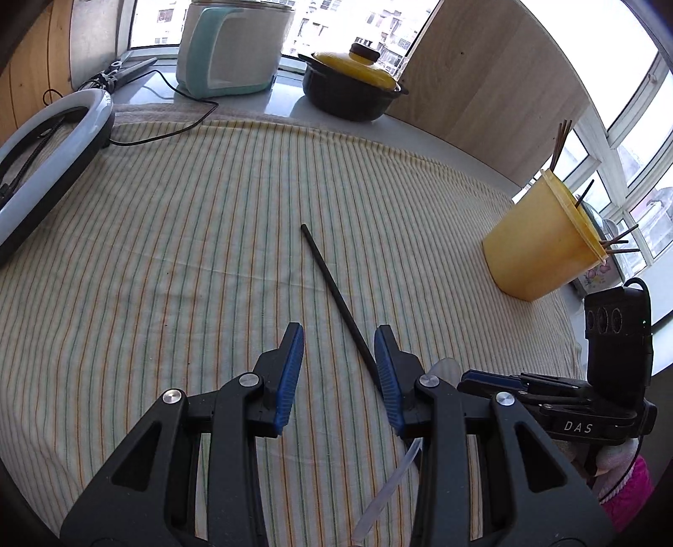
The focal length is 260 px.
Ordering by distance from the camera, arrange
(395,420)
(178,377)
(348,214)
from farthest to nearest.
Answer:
(348,214)
(178,377)
(395,420)

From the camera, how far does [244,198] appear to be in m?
0.204

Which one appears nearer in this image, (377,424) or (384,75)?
(377,424)

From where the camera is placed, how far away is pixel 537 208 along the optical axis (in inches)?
8.70

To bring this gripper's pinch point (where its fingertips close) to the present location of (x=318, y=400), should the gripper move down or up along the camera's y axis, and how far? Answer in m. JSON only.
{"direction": "down", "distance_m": 0.049}

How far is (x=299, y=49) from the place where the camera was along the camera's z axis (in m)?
0.404

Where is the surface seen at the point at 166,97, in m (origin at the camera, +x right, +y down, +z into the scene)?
(-0.241, -0.238, 0.248)

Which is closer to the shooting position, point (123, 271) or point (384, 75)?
point (123, 271)

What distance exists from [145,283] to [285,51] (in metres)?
0.535

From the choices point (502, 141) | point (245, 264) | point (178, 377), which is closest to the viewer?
point (178, 377)

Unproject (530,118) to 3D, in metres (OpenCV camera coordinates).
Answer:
(0.497, -0.380, 0.444)

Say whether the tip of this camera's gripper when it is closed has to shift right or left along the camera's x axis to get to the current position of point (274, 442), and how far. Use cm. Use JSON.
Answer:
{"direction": "left", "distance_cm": 3.6}

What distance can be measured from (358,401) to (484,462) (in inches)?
4.30

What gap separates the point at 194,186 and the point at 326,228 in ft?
0.400

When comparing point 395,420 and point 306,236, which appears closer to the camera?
point 395,420

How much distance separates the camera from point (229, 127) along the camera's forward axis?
0.810ft

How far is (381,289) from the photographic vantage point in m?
0.209

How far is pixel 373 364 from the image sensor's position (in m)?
0.169

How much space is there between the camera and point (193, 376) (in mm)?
123

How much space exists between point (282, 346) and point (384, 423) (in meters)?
0.103

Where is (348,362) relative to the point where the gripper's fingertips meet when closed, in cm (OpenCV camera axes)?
(0.8, 3.0, 3.6)

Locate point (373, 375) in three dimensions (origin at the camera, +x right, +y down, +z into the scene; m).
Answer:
(0.025, 0.075, 0.166)

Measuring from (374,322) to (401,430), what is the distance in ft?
0.416

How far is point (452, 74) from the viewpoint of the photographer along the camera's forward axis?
0.379 metres

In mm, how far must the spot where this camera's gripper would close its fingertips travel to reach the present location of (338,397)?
53

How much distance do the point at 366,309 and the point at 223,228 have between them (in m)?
0.125

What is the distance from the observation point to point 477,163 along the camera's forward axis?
1.762 feet
